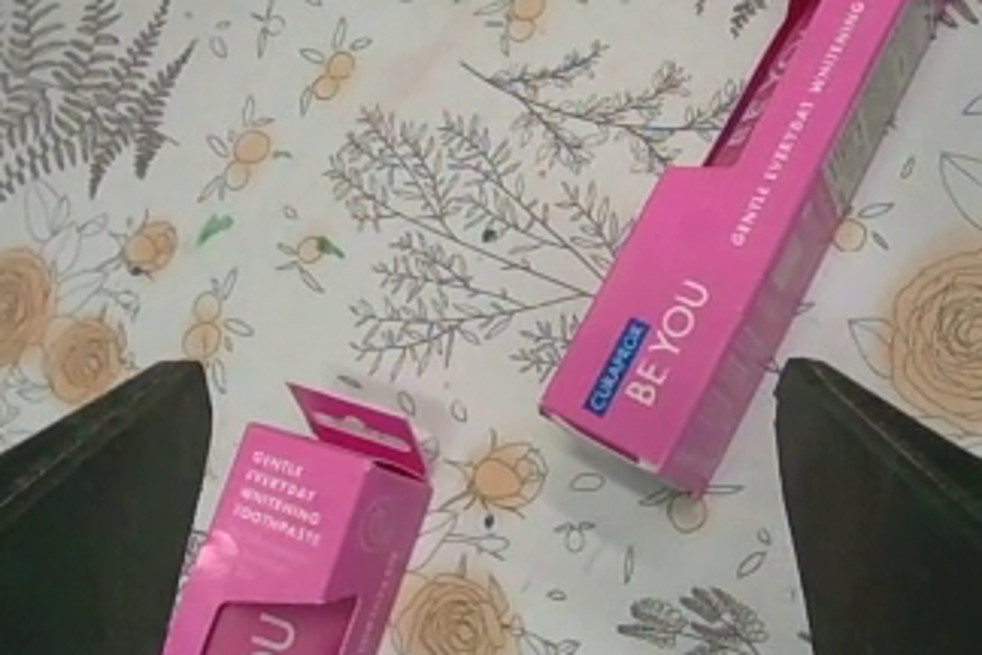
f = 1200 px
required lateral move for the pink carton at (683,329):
Right
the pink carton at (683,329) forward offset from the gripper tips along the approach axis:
0.07 m
